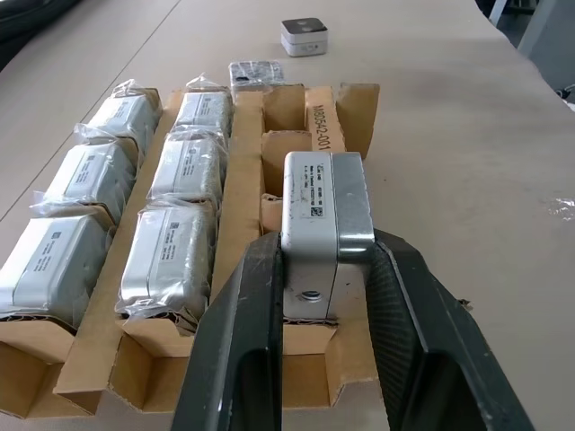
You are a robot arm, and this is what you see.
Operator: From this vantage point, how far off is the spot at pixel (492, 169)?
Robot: Approximately 0.228m.
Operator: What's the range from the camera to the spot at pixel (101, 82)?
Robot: Approximately 0.308m.
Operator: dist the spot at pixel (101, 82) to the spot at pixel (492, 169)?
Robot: Approximately 0.317m.
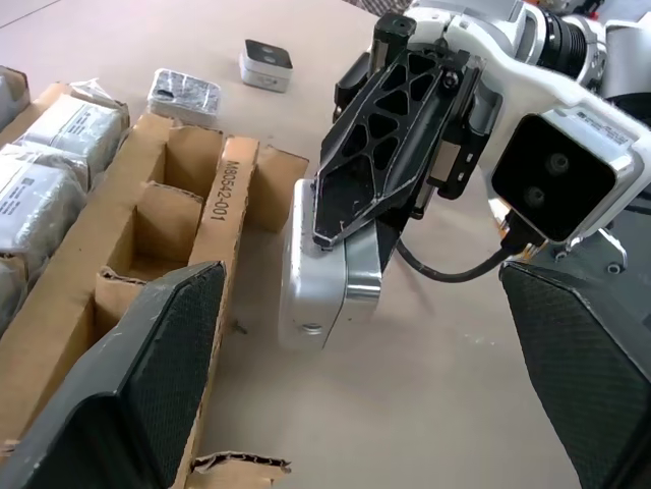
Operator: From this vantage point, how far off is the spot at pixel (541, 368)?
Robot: Approximately 0.083m.
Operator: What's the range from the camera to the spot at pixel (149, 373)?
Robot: Approximately 0.061m.
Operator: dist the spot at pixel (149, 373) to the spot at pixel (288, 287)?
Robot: Approximately 0.046m.
